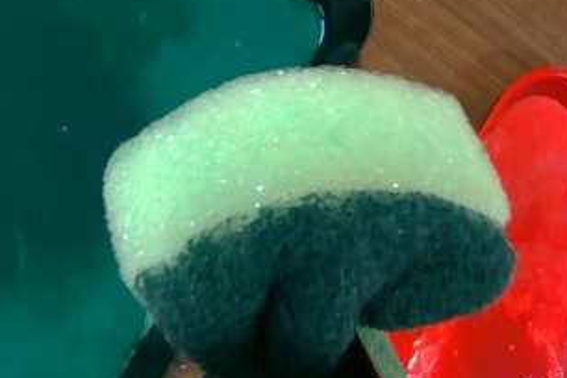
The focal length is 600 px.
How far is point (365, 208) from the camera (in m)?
0.07
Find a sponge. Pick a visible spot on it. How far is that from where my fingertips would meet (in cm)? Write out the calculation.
Where the fingertips would meet: pixel (290, 342), depth ≈ 9.5 cm
Sponge: pixel (308, 204), depth ≈ 7.3 cm
Forward = object depth - fingertip depth = 7.3 - 9.5 = -2.2 cm
Right of the fingertips ≈ 0.2 cm
Down from the fingertips ≈ -2.5 cm
Straight-line distance = √(forward² + right² + down²) = √((-2.2)² + 0.2² + (-2.5)²) = 3.3 cm
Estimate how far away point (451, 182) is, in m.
0.08
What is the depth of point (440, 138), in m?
0.09
